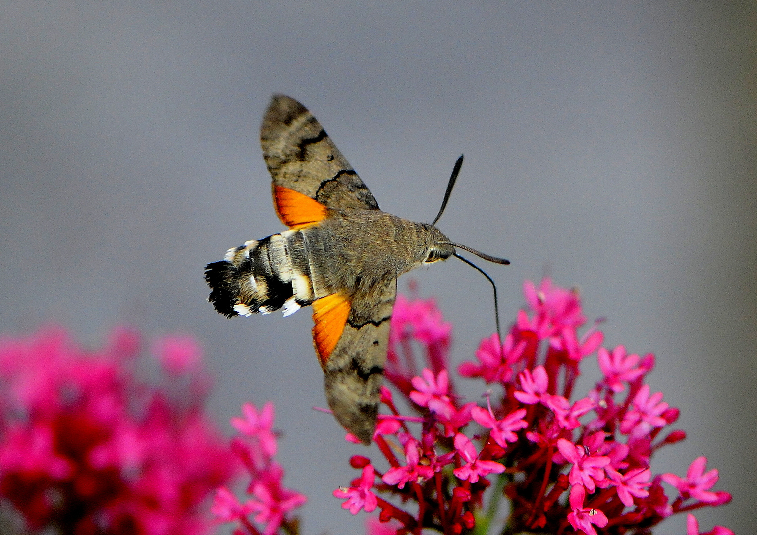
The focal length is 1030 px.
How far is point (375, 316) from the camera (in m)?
0.13
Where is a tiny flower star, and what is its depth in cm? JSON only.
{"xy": [695, 482], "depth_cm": 12.4}
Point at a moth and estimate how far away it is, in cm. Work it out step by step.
Location: (329, 261)
Opposite edges: (287, 97), (368, 443)
Size in pixels = √((368 - 287)² + (443 - 97)²) = 355 px
Real size ≈ 4.5 cm
Depth = focal length × real size / size in pixels = 1030 × 4.5 / 355 = 13.1 cm
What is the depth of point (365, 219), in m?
0.14
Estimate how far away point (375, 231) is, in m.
0.14
